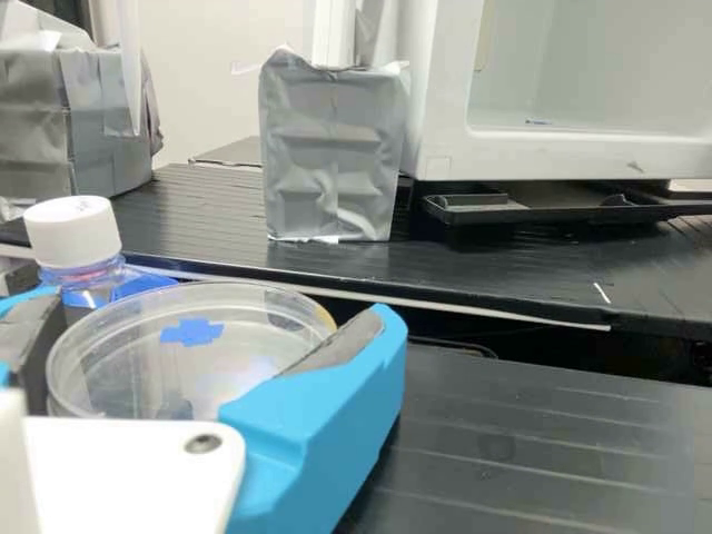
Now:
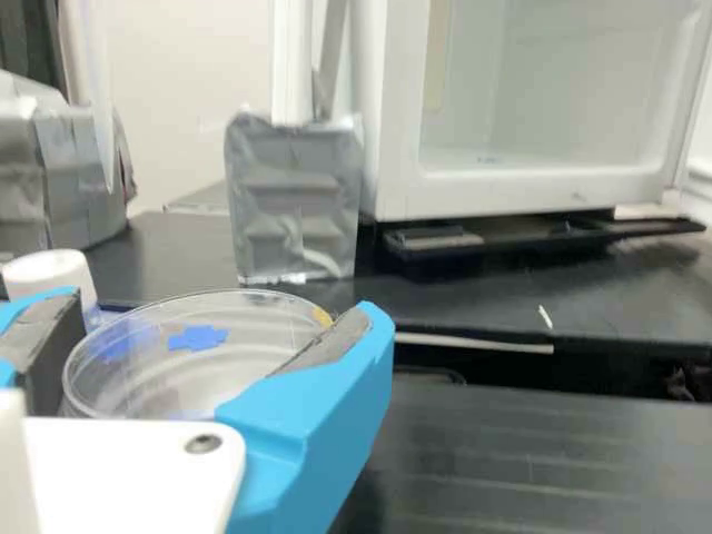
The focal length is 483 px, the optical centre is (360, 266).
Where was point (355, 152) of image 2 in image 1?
[399, 103]
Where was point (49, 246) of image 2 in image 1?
[73, 192]
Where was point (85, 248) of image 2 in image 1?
[110, 196]
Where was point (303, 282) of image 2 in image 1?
[335, 242]
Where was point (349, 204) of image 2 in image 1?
[390, 160]
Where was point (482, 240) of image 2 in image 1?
[529, 209]
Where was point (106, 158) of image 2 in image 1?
[133, 102]
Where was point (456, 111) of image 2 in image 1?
[500, 71]
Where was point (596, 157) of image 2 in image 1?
[654, 125]
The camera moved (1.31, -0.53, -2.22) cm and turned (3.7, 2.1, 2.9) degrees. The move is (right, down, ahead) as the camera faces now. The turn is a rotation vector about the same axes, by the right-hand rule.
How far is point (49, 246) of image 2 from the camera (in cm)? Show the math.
Match in image 1: (73, 192)
Lens distortion: small
With the camera's turn undone = (73, 192) rotated by (-3.7, -2.1, -2.9) degrees = (48, 238)
Shift in y = 238 - 246 = -8 px, too small to triangulate
Depth ≈ 39.0 cm
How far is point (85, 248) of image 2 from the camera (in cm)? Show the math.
Match in image 1: (110, 196)
Lens distortion: small
With the camera's turn undone = (110, 196) rotated by (-3.7, -2.1, -2.9) degrees = (86, 240)
Shift in y = 240 - 248 = -8 px, too small to triangulate
Depth ≈ 43.0 cm
